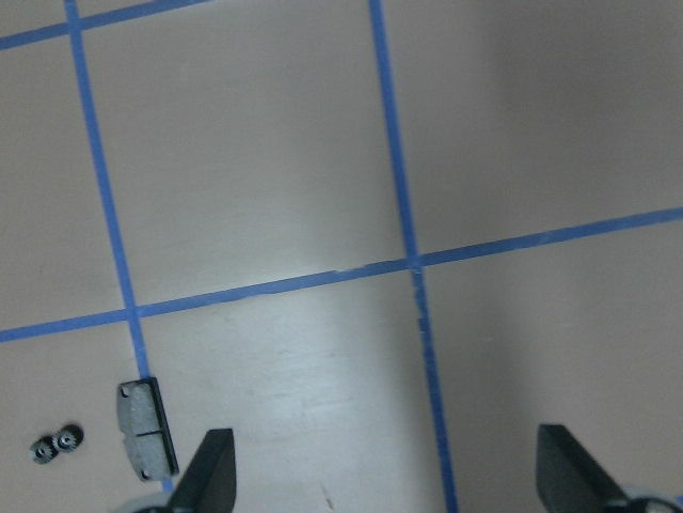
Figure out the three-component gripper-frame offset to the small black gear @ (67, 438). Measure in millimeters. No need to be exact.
Left 254 mm, down 128 mm and forward 253 mm.

